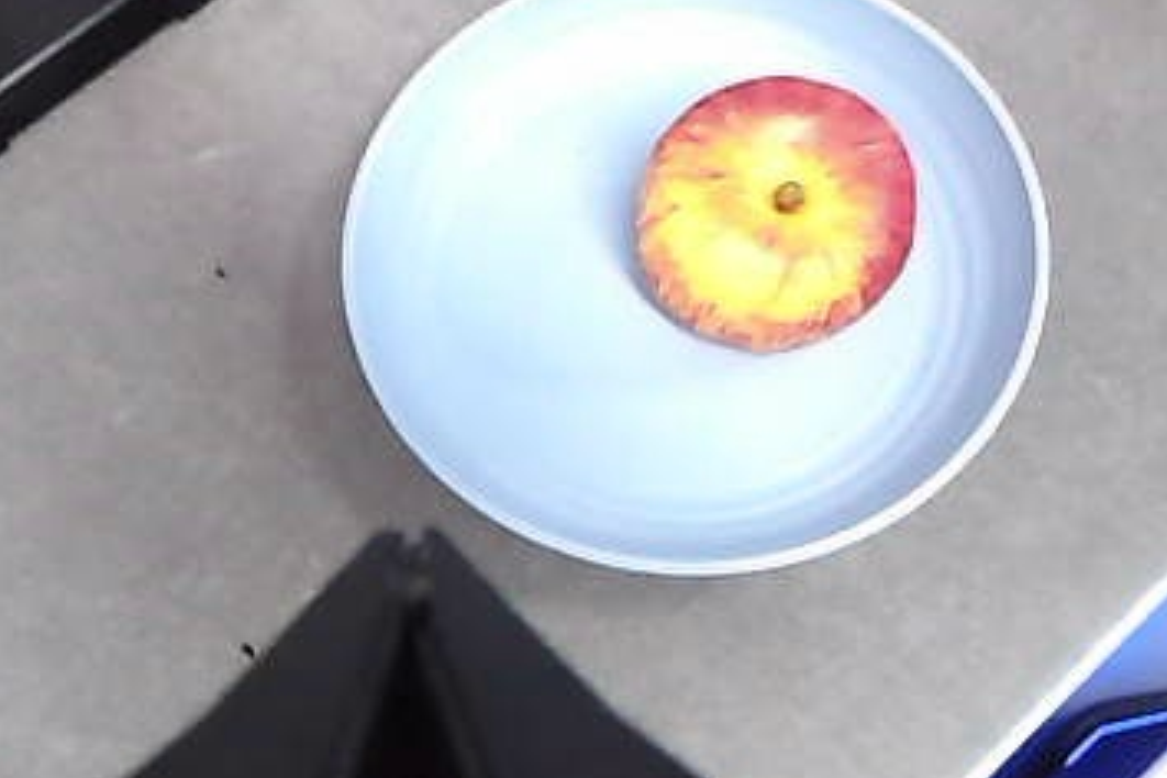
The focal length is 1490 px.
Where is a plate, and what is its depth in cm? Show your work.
Location: (515, 304)
Edge pixels: (341, 263), (1049, 263)
Apparent size = 1049 - 341 = 708 px
Physical size ≈ 19.9 cm
Depth = focal length · physical size / apparent size = 1490 · 19.9 / 708 = 41.9 cm
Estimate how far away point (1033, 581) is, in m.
0.397
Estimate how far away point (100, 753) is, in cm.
42.2
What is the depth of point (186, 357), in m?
0.469
